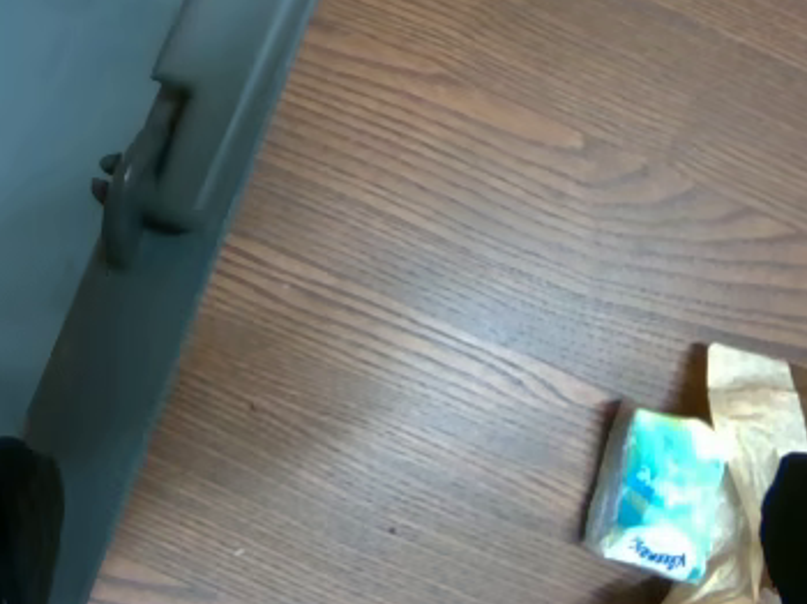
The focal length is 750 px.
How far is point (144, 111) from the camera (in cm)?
35.4
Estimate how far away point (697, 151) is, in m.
0.41
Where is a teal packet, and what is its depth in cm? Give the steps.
Position in the image: (655, 503)
Endpoints: (640, 566), (677, 418)
Size in the image = sqrt((677 - 640)^2 + (566 - 418)^2) = 153 px
Physical size: about 7.1 cm
Depth = focal length * physical size / size in the image = 750 * 7.1 / 153 = 34.8 cm
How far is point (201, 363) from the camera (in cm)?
36.6
